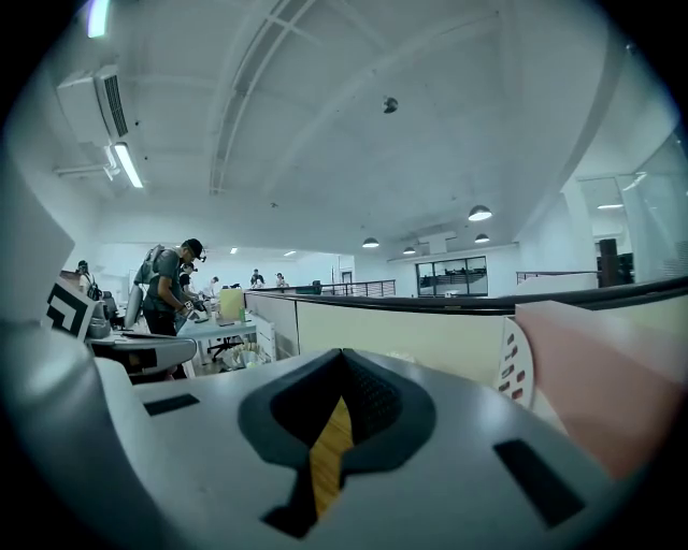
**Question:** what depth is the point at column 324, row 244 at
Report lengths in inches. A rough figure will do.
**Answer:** 210 inches.

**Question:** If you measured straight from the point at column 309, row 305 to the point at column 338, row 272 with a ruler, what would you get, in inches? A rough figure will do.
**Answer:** 202 inches.

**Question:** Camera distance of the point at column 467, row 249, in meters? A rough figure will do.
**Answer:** 5.40 meters.

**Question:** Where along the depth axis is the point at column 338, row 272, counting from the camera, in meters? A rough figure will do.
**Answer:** 6.04 meters.

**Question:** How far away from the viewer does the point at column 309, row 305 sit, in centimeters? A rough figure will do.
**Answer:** 92 centimeters.

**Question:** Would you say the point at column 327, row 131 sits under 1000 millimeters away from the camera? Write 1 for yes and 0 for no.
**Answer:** 0

